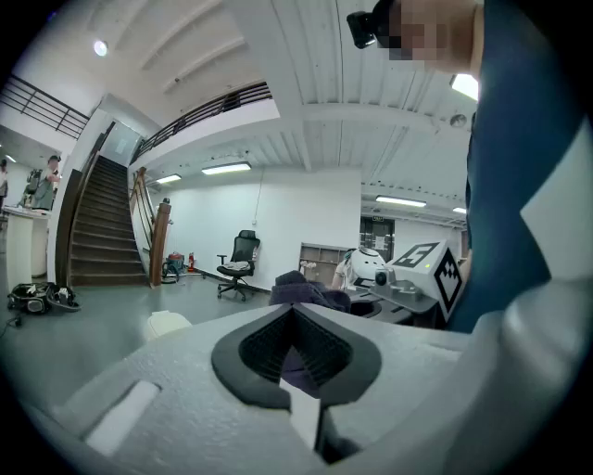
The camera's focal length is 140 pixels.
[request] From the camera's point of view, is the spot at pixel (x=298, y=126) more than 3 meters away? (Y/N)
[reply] N
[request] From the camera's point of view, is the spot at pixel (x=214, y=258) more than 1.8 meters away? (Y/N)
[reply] Y
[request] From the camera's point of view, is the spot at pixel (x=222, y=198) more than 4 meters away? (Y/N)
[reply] N
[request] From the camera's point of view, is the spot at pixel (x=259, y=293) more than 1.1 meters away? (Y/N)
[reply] Y
